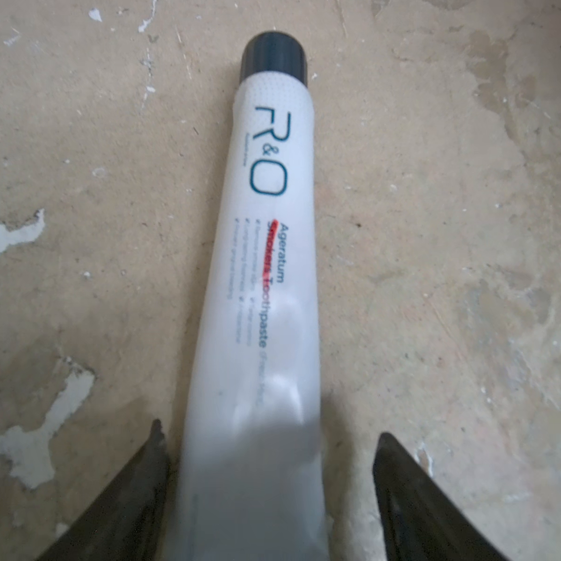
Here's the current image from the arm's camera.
Can you see the dark-capped toothpaste tube? Write 1 for yes and 0 for no.
1

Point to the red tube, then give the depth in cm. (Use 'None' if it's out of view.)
None

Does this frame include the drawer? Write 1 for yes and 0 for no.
0

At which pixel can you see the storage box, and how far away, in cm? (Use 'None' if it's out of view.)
None

